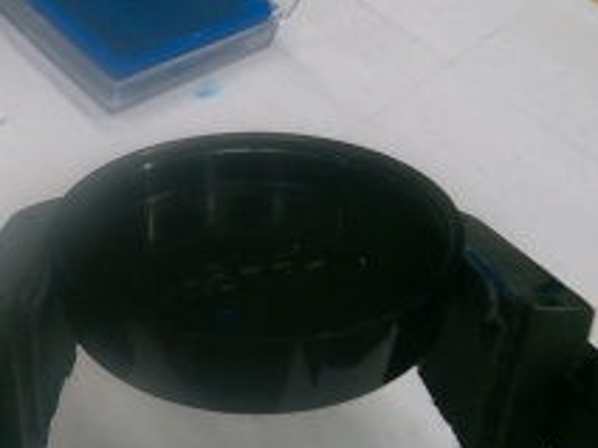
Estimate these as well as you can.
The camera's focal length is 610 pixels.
I need to know which is nearer the camera, the spot at x=193, y=60 or the spot at x=495, y=339.
spot at x=495, y=339
Nearer to camera: the spot at x=449, y=184, or the spot at x=511, y=316?
spot at x=511, y=316
How far off is the spot at x=122, y=240 from whoever took this picture (centimetres)?
8.4
